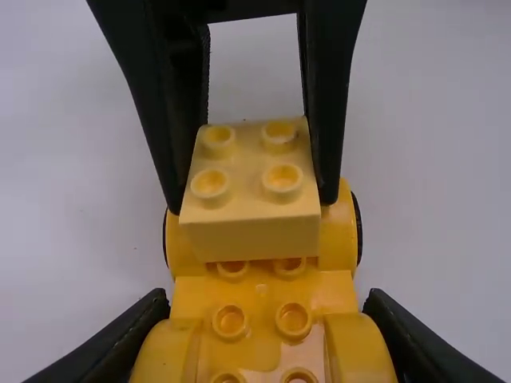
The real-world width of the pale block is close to thirty-four millimetres.
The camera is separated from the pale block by seventy-seven millimetres.
